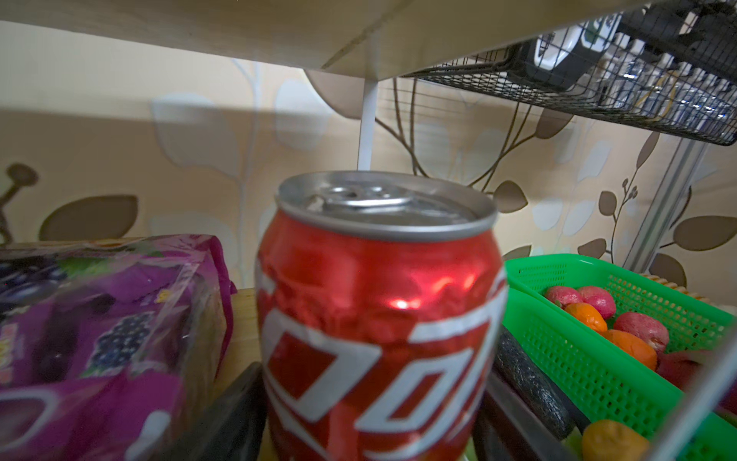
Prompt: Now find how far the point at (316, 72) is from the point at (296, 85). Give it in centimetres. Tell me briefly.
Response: The distance of the point at (296, 85) from the point at (316, 72) is about 2.4 cm.

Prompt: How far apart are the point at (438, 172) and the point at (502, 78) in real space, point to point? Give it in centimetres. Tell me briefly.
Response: Measured point to point, the point at (438, 172) and the point at (502, 78) are 17.4 cm apart.

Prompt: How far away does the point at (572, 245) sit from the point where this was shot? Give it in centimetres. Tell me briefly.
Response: From the lens, the point at (572, 245) is about 54.3 cm away.

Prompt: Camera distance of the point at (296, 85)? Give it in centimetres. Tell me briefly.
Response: In this image, the depth of the point at (296, 85) is roughly 26.0 cm.

